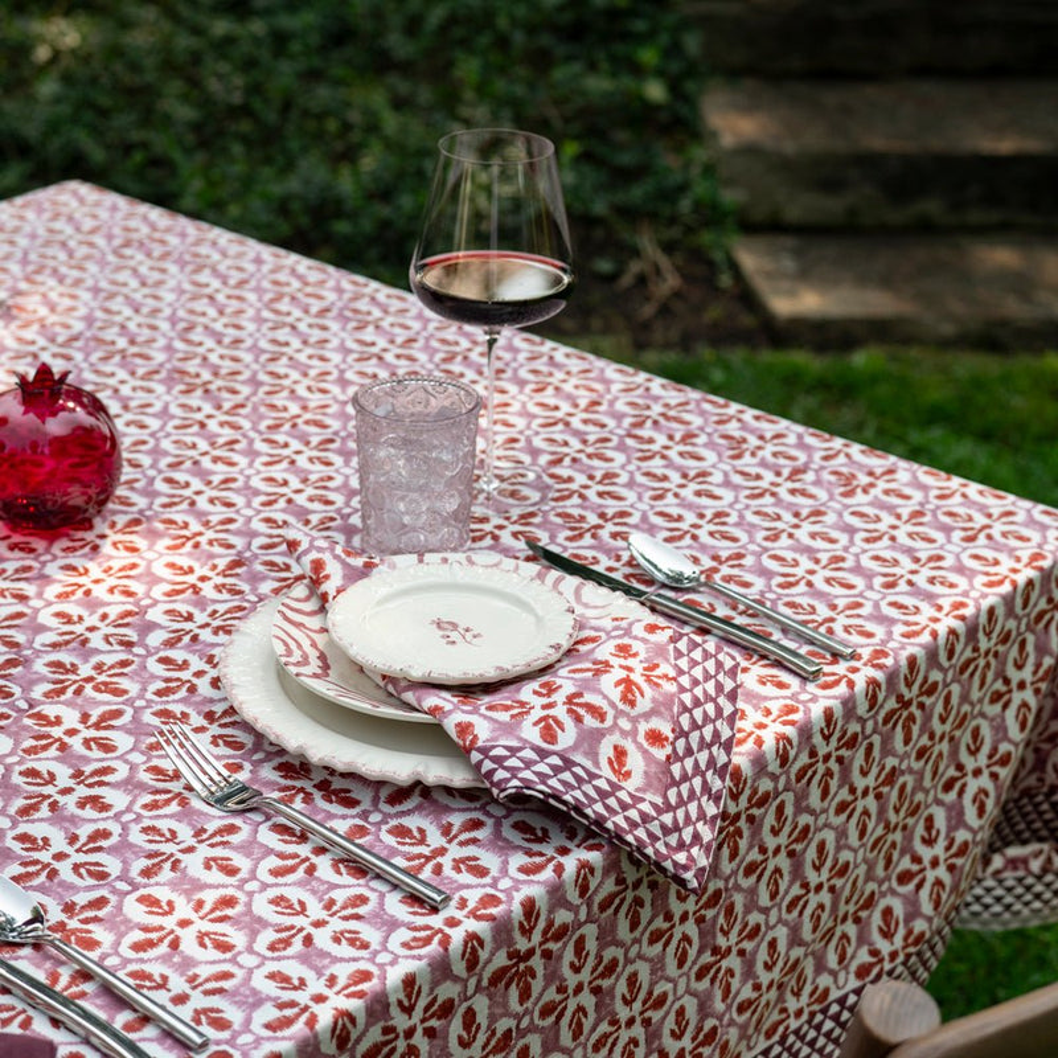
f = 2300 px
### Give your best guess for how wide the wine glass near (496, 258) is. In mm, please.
Around 108 mm, I'd say.

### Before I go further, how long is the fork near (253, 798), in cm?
Estimated 18.8 cm.

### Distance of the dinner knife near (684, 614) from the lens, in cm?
Roughly 147.5 cm from the viewpoint.

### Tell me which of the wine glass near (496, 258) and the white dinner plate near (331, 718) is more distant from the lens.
The wine glass, it's more distant.

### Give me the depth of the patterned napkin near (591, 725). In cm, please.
Looks like 128.1 cm.

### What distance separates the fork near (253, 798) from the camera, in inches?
Roughly 50.7 in from the viewpoint.

